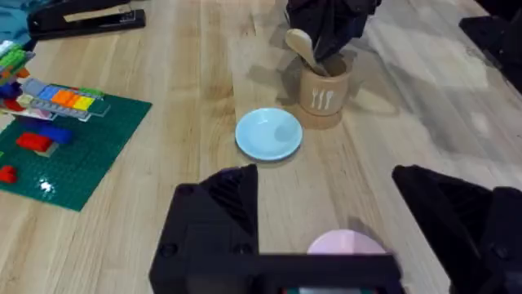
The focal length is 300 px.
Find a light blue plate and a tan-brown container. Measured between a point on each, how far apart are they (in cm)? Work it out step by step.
Light blue plate: at (269, 130), depth ≈ 36.4 cm
Tan-brown container: at (323, 92), depth ≈ 34.9 cm
Difference in the image plane ≈ 7.6 cm
Depth difference = 36.4 - 34.9 = 1.5 cm
Total distance = √(difference in the image plane² + depth difference²) = √(7.6² + 1.5²) = 7.7 cm
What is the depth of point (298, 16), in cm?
33.6
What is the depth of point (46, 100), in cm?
30.6
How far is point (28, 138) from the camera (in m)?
0.334
